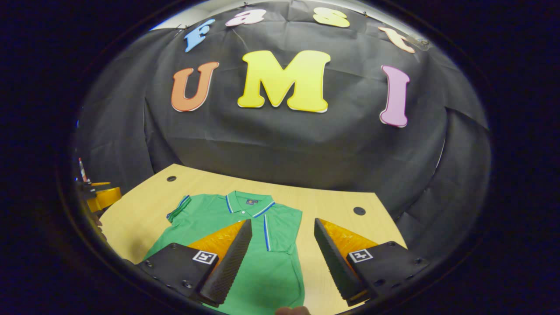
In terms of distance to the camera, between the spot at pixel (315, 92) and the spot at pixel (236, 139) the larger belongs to the spot at pixel (236, 139).
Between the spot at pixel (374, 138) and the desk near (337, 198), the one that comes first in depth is the spot at pixel (374, 138).
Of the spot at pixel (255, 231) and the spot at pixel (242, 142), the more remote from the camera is the spot at pixel (242, 142).
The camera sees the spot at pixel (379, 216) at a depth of forty centimetres.
